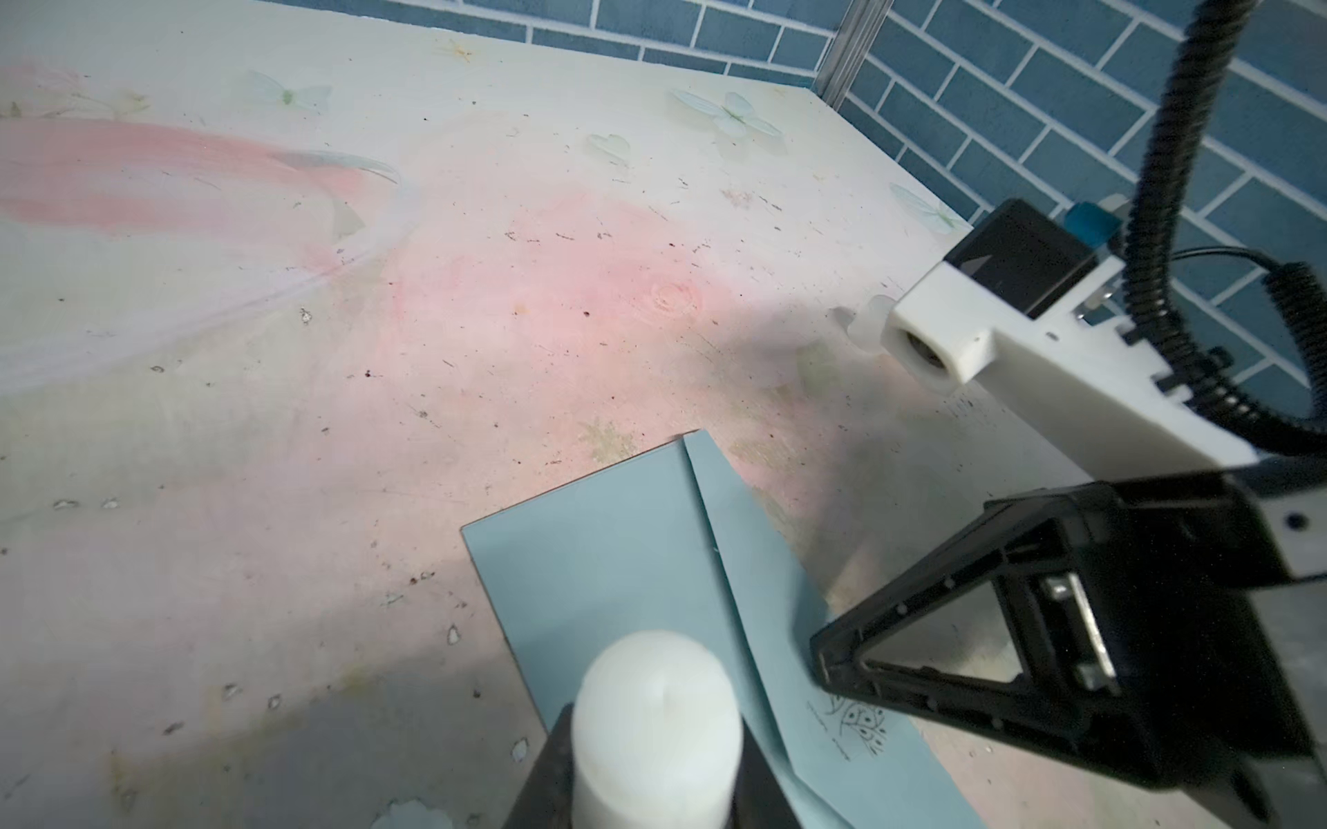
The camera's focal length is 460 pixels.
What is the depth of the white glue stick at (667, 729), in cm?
7.3
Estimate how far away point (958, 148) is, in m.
0.545
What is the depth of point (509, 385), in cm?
19.6
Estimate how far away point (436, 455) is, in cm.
17.0
